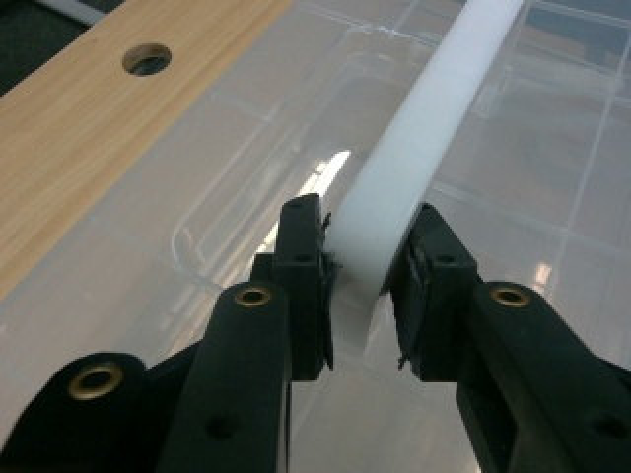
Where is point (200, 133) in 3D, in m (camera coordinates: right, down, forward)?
(-0.104, -0.093, 0.387)

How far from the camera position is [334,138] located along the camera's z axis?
38.4 centimetres

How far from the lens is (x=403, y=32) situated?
0.454 meters

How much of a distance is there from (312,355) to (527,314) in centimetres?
4.0

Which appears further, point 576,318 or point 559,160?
point 559,160

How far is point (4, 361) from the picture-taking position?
0.957 feet

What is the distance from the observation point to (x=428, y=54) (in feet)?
1.437

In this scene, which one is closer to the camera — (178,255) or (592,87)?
(178,255)

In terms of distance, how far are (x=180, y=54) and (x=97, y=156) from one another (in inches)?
5.62

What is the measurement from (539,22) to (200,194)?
399mm

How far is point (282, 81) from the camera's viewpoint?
16.48 inches

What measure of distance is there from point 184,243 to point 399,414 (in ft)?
0.655

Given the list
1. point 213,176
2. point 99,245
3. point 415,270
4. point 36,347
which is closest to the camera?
point 415,270

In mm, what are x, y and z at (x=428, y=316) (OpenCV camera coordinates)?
(22, 16, 83)

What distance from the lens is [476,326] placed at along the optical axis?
2.94 inches

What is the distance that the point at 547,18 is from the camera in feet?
1.485

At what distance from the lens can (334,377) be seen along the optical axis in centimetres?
28.5

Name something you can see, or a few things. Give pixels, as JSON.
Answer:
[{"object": "white handle", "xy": [438, 119]}]
